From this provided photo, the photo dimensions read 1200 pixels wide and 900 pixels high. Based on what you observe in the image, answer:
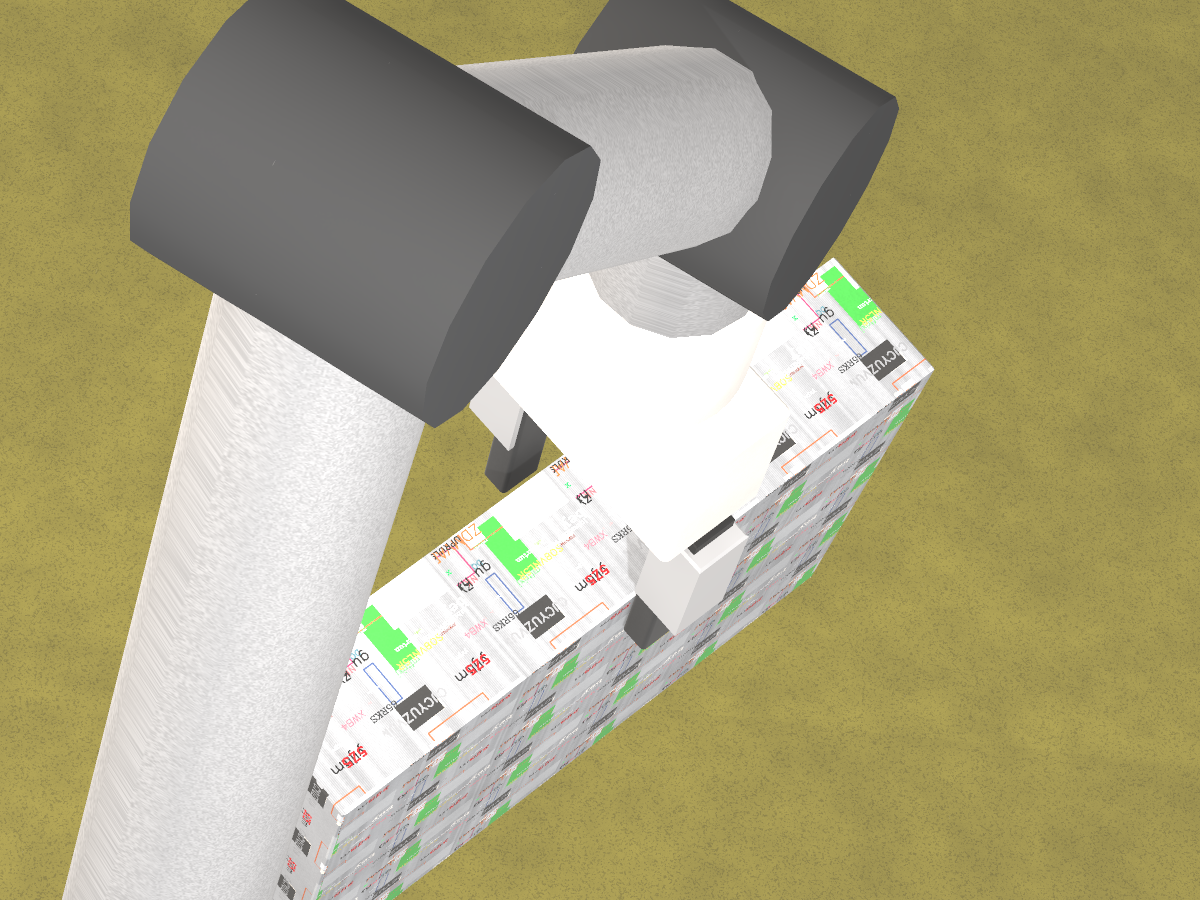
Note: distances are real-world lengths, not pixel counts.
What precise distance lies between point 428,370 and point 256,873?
9.48 inches

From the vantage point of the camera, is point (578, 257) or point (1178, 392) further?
point (1178, 392)

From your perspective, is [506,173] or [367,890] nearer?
[506,173]

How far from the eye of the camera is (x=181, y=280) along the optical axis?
119.73 inches

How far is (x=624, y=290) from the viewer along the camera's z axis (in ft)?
3.777

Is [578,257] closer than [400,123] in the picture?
No

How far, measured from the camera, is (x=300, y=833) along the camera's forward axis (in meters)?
1.339

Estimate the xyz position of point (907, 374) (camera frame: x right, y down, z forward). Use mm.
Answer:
(111, -27, 1389)

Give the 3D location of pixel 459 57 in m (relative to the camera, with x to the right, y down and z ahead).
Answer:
(-0.119, -0.333, 3.274)

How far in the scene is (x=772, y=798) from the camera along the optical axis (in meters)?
2.850

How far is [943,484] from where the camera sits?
308.9 cm

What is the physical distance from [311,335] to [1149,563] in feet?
7.478

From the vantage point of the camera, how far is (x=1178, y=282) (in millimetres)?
3301

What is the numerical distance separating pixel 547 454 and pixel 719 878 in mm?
399

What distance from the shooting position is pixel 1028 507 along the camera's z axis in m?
3.095

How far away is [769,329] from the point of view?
138.7 cm

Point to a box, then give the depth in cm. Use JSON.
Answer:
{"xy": [553, 609], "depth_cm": 132.9}

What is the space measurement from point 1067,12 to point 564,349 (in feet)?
7.753
